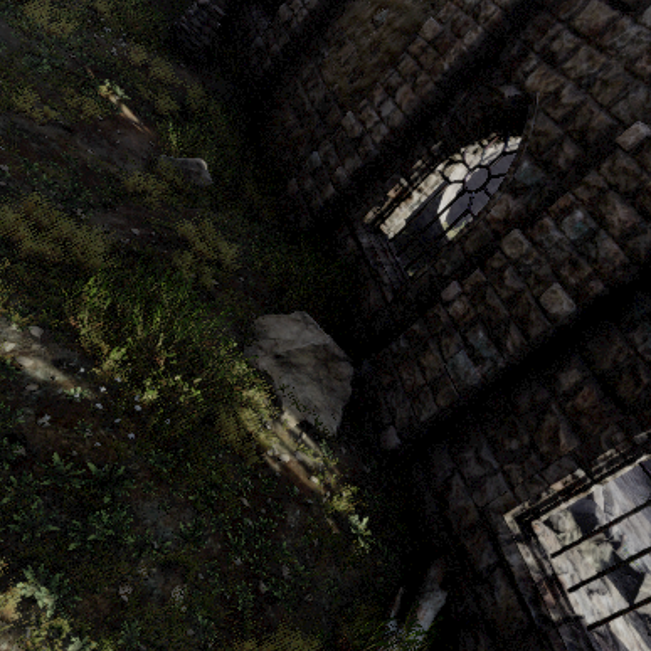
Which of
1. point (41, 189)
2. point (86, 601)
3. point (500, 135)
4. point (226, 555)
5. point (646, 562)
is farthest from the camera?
point (646, 562)

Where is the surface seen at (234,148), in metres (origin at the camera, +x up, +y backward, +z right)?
(3.81, -11.91, -1.92)

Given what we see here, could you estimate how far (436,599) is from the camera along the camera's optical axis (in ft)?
18.0

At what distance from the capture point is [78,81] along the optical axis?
30.6 feet

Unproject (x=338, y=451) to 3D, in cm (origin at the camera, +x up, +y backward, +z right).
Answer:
(-153, -647, 18)

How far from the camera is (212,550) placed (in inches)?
176

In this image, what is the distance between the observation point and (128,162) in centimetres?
881

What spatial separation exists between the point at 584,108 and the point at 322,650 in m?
6.72

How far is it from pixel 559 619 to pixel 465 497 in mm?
1529

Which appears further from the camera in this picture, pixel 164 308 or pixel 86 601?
pixel 164 308

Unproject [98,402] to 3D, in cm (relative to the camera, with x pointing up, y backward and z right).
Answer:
(-67, -477, -194)

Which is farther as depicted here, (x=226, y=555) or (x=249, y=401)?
(x=249, y=401)

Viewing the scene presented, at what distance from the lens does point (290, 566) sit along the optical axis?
4.77m

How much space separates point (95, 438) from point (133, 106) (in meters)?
7.51

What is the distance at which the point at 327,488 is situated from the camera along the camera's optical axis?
5.89 m

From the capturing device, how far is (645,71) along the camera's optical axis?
6149mm

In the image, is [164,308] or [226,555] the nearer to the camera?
[226,555]

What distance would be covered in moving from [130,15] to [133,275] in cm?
761

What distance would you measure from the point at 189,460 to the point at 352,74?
869cm

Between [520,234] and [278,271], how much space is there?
11.4 feet

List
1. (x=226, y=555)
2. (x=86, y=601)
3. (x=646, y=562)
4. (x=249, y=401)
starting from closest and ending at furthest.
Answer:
1. (x=86, y=601)
2. (x=226, y=555)
3. (x=249, y=401)
4. (x=646, y=562)

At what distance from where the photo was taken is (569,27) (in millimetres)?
7175

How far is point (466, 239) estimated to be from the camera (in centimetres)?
732
